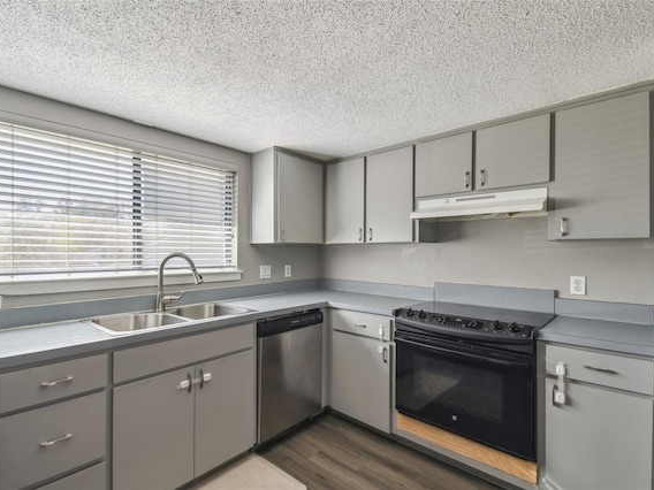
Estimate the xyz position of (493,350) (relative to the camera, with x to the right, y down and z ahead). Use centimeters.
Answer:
(91, 58, 196)

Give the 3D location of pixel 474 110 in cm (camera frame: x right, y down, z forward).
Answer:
(90, -82, 216)

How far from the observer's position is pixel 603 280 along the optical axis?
2.16 m

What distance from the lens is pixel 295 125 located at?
2406mm

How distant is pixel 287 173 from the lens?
2974 millimetres

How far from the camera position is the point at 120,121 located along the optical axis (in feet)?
7.32

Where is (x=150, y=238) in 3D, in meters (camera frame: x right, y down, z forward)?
(-1.26, -0.04, 2.44)

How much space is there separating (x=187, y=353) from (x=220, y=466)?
2.56 feet

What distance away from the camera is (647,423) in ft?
5.20

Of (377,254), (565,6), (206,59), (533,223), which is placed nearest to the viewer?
(565,6)

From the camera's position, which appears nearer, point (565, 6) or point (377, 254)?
point (565, 6)

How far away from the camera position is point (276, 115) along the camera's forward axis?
7.25ft

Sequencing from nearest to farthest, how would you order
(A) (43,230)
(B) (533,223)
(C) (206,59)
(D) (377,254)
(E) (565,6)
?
(E) (565,6) → (C) (206,59) → (A) (43,230) → (B) (533,223) → (D) (377,254)

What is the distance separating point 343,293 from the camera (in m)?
3.24

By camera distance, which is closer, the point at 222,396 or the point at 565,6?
the point at 565,6

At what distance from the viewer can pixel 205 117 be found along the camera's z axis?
223 cm

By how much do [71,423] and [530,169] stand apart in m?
2.74

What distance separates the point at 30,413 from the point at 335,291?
8.01 feet

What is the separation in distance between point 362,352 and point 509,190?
4.83 ft

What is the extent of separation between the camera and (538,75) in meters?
1.74

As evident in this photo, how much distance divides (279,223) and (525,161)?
5.89 feet

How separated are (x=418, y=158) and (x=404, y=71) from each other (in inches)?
41.5

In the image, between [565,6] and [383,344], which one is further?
[383,344]
